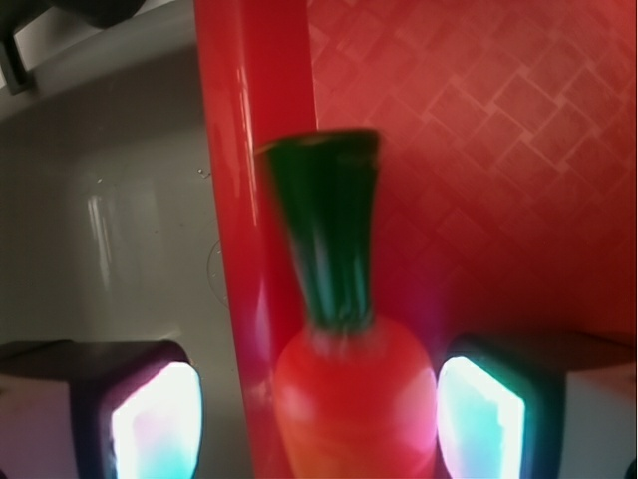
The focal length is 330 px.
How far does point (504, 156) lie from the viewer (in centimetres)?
6.2

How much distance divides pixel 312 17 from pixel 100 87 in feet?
0.256

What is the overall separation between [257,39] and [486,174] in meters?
0.053

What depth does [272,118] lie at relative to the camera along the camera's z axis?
0.065 m

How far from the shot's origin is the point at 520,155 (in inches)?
2.42

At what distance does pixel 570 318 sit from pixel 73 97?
158 millimetres

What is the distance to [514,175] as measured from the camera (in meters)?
0.062

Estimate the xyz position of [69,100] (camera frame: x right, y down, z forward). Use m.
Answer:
(-0.084, -0.052, 0.111)

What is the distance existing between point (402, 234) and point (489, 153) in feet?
0.077

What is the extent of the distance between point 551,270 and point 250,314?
62mm

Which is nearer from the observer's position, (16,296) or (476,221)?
(476,221)

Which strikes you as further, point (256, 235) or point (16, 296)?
point (16, 296)

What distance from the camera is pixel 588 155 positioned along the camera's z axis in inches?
2.25

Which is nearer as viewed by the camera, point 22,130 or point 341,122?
point 341,122

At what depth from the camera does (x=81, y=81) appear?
102mm

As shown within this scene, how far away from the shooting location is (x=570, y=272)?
0.061 metres

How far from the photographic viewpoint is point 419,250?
7.1cm

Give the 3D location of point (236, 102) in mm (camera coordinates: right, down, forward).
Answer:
(-13, -28, 63)

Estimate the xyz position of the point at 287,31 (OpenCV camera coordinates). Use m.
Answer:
(-0.003, -0.044, 0.066)

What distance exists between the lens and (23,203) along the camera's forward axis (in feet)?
0.500
